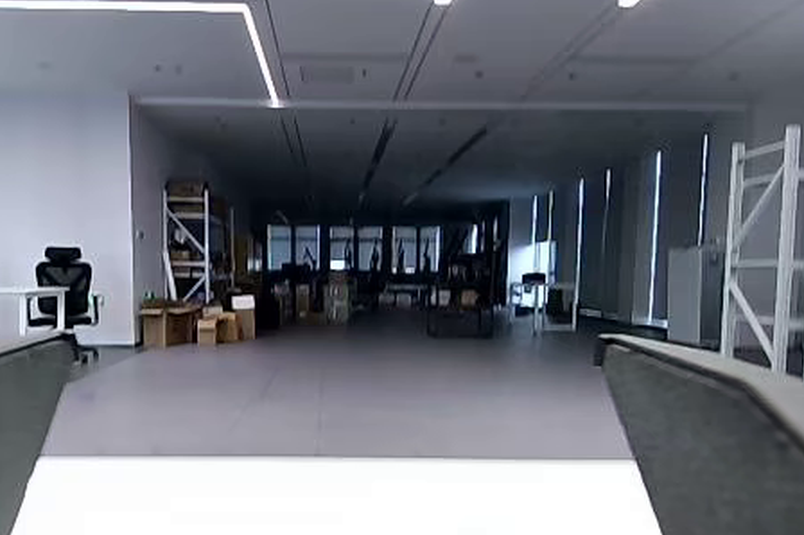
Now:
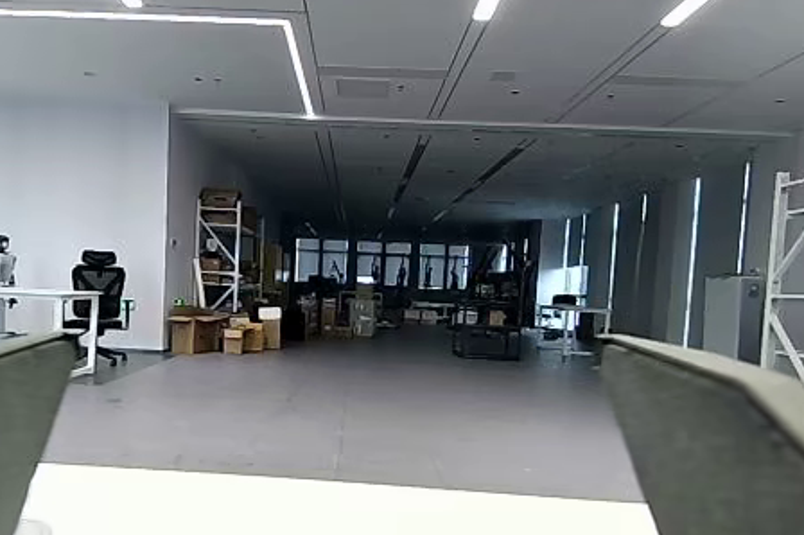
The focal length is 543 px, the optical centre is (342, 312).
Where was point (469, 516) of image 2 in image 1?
[430, 487]
